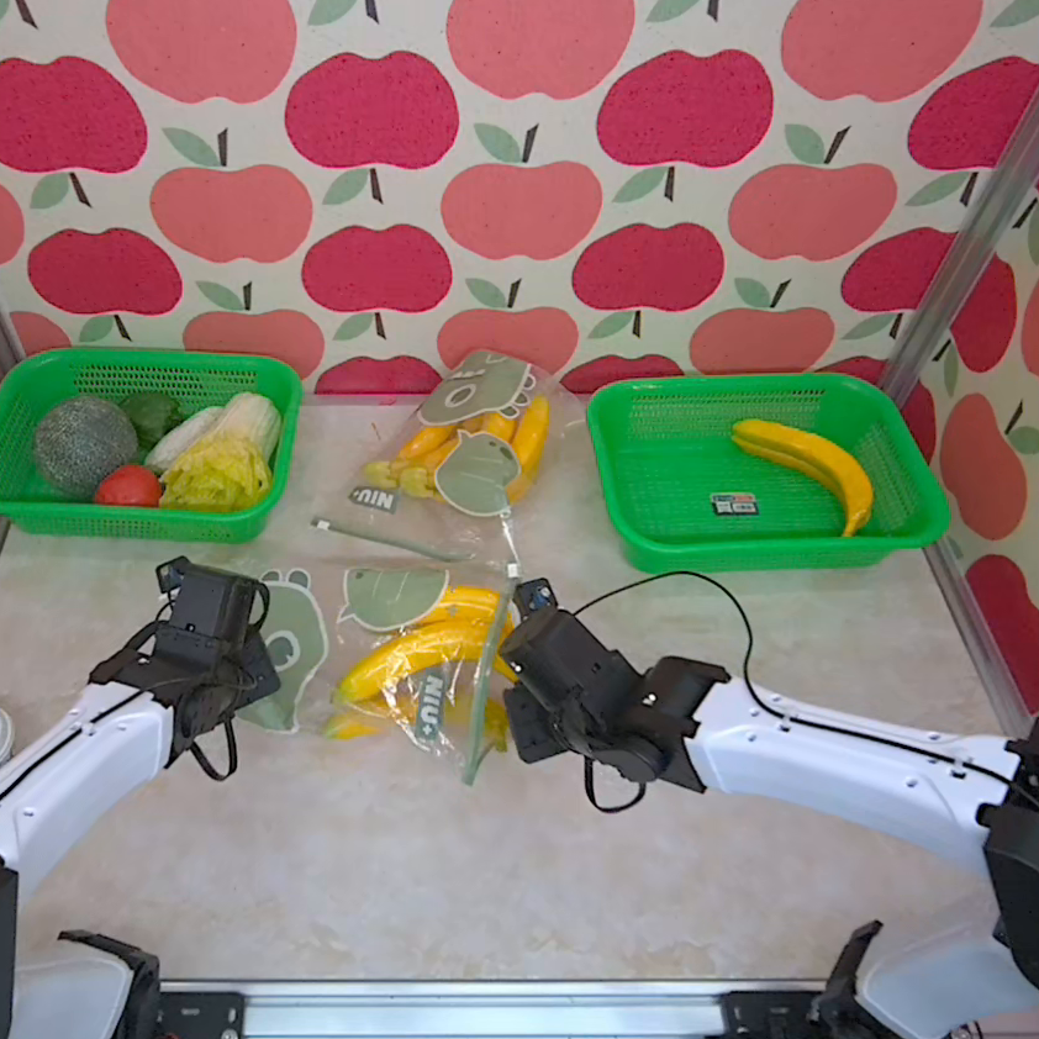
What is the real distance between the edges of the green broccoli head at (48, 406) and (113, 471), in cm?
10.5
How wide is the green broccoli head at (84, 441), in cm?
11.4
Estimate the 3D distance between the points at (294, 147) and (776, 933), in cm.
92.2
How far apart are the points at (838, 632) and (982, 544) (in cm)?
23.5
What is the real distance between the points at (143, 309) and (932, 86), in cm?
94.0
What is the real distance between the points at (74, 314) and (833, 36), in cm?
92.4
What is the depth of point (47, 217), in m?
1.056
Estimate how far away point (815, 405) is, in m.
1.150
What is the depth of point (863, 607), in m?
1.036
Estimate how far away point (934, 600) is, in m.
1.036
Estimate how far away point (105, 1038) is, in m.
0.635
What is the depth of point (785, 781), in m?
0.552
